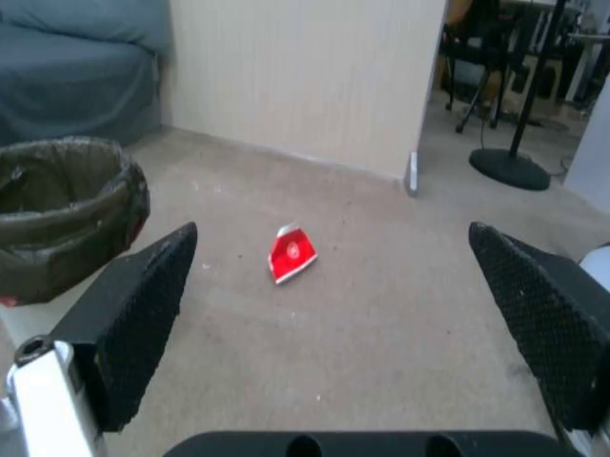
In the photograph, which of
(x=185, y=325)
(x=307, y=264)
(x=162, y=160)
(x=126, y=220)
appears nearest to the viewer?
(x=126, y=220)

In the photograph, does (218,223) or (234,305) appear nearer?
(234,305)

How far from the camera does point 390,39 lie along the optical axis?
49.19 inches

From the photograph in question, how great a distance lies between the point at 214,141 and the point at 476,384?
1304 millimetres

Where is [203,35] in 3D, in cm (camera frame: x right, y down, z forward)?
(-46.8, -66.2, 141.7)

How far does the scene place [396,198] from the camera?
1.279 metres

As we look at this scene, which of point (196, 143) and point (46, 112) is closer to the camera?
point (46, 112)

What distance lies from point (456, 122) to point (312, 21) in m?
1.744

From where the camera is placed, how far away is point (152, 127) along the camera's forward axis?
151.5cm

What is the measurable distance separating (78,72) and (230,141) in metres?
0.638

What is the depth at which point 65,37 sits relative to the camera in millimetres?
1266

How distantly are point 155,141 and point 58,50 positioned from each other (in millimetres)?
413

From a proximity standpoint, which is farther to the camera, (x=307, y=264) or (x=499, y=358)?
(x=307, y=264)

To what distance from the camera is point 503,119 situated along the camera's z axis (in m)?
2.981

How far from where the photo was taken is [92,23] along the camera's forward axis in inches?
50.88

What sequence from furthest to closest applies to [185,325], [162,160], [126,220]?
[162,160]
[185,325]
[126,220]

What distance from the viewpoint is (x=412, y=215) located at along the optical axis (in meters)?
1.176

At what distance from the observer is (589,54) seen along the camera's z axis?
13.567ft

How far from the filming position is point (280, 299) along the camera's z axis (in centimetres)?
75.5

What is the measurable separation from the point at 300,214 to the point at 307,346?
1.547ft

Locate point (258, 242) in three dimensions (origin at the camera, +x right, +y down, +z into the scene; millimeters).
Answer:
(-138, 33, 925)

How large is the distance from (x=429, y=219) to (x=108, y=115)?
126.6cm

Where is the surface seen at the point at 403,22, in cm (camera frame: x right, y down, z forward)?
(38.7, -60.7, 121.4)
